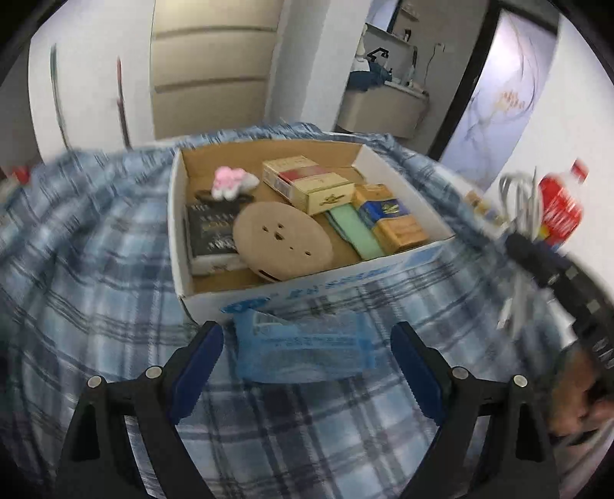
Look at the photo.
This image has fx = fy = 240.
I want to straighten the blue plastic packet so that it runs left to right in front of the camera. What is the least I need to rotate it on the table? 5°
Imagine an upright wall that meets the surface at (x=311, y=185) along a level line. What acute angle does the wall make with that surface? 82°
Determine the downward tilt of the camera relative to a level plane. 47°
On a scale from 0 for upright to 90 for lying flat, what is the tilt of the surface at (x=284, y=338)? 72°
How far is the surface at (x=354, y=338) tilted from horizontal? 13°
